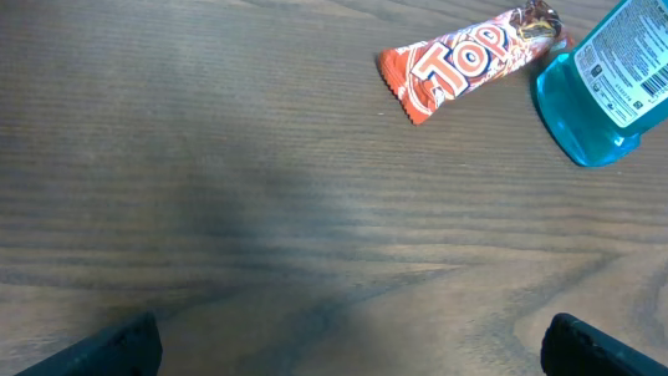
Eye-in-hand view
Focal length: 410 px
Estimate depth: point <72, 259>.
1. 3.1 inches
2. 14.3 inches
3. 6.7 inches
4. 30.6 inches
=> 3
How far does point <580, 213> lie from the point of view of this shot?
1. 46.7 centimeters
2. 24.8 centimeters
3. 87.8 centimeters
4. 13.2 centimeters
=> 2
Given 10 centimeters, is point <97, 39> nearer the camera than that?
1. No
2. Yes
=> 1
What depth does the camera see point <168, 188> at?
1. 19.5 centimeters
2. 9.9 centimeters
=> 1
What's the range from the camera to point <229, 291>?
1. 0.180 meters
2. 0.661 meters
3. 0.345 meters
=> 1
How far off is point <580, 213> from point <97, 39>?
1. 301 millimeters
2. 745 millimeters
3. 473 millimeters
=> 1
